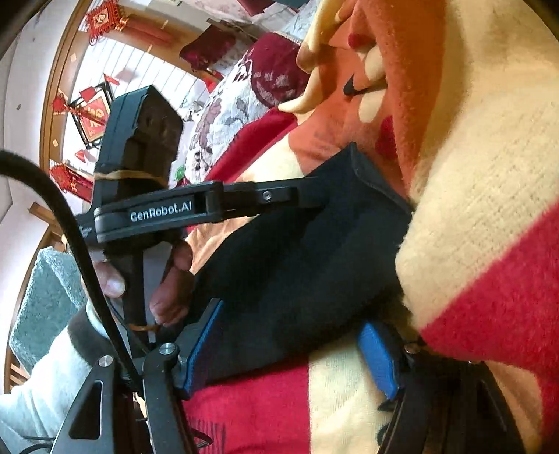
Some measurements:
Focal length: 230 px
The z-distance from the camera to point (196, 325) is 9 centimetres.
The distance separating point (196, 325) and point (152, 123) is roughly 13 centimetres.
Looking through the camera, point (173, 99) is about 170 centimetres away.
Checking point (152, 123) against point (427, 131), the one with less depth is point (427, 131).
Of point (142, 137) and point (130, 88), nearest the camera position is point (142, 137).
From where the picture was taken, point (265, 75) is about 37 centimetres away.
